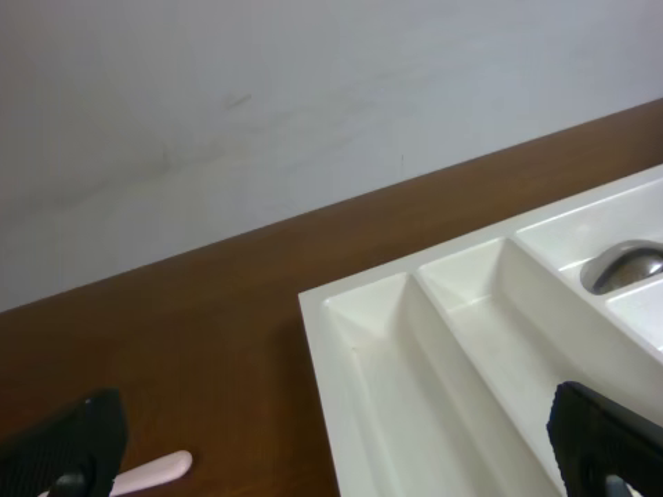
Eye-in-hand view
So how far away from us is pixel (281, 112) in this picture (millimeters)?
560
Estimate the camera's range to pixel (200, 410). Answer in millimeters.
354
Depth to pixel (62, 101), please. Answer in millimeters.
526
